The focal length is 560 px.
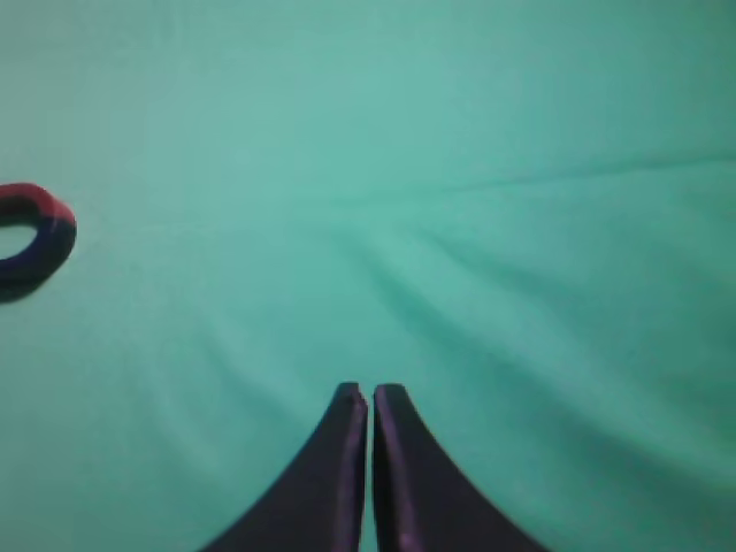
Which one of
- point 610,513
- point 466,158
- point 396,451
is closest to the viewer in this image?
point 396,451

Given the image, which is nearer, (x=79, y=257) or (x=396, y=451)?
(x=396, y=451)

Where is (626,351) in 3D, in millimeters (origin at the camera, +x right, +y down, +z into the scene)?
(131, 49, 292)

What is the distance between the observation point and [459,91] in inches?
14.22

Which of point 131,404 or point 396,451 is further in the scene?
point 131,404

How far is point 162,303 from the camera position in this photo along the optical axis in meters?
0.33

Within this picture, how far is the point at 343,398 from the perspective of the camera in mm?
106

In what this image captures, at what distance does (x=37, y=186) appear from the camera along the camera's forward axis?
356 millimetres

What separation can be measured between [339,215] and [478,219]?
82 mm

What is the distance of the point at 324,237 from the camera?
334 mm

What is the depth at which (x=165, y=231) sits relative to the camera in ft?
1.14

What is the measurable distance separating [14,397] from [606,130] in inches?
14.70

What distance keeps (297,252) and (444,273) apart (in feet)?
0.28

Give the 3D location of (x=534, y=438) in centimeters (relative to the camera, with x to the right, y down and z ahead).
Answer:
(8.1, 9.1, 28.2)

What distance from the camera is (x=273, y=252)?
1.097 ft

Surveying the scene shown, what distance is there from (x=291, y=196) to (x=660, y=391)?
0.750 ft

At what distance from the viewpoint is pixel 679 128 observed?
0.33 meters

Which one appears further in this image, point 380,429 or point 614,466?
point 614,466

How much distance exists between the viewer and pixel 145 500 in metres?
0.29

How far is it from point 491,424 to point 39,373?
0.825ft

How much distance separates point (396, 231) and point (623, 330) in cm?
13.3

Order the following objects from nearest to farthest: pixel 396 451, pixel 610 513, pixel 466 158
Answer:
pixel 396 451, pixel 610 513, pixel 466 158

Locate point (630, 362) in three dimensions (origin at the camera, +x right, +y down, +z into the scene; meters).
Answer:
(0.133, 0.055, 0.290)
